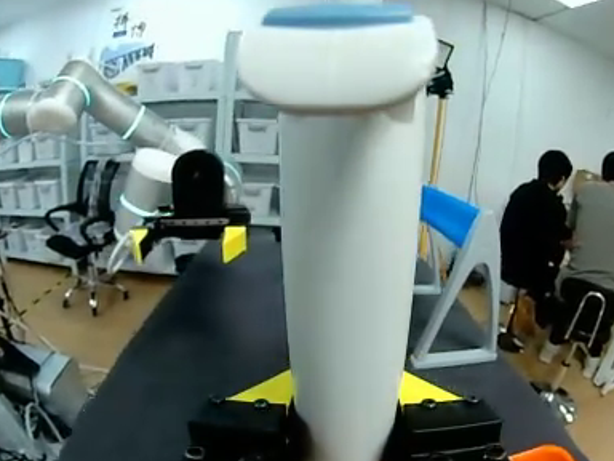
What's the camera's distance to pixel (x=485, y=359)? 50.5 centimetres.
Of the two, the pipette at (x=346, y=240) and pixel (x=541, y=119), which one is farther back? Pixel (x=541, y=119).
How much distance separates the camera from pixel (x=584, y=76)? 236.5 centimetres.
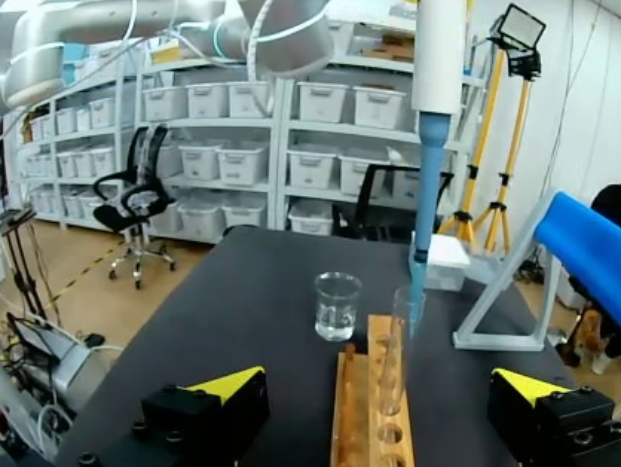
What's the camera's distance to the tube at (x=401, y=338)? 19.7 centimetres.
Of the two, pixel (x=239, y=240) and pixel (x=134, y=320), which one is farther back? Pixel (x=134, y=320).
How much distance separates the camera from pixel (x=395, y=272)? 62.8 centimetres.
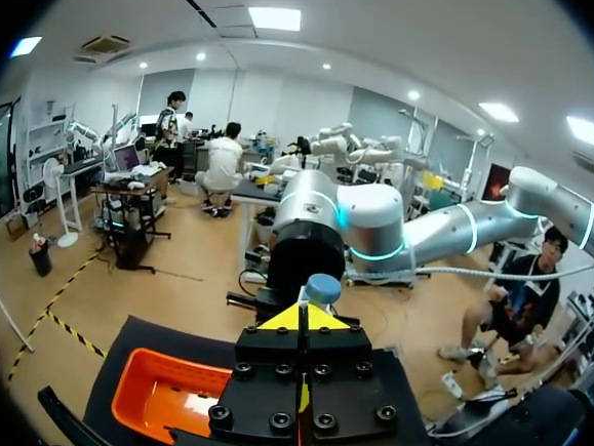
What's the camera's distance to pixel (x=235, y=46)? 253.7 centimetres.
Of the two, pixel (x=267, y=47) and pixel (x=271, y=186), which one is farther back? Pixel (x=267, y=47).
How much distance separates the camera from pixel (x=158, y=388)? 26.5 centimetres.
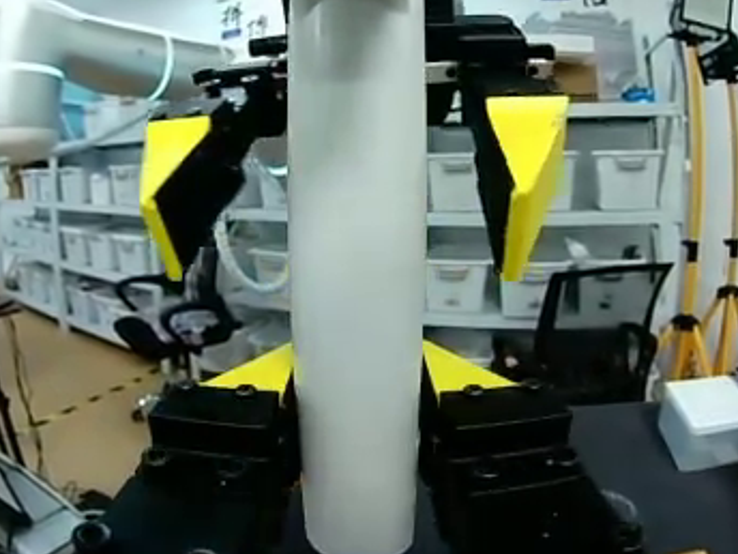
What's the camera's distance to pixel (x=644, y=340)? 130.9 centimetres.
Of the two, pixel (x=187, y=11) and pixel (x=99, y=385), which one is farther back? Pixel (x=187, y=11).
How much distance separates the camera from pixel (x=556, y=9)? 186.7 centimetres.
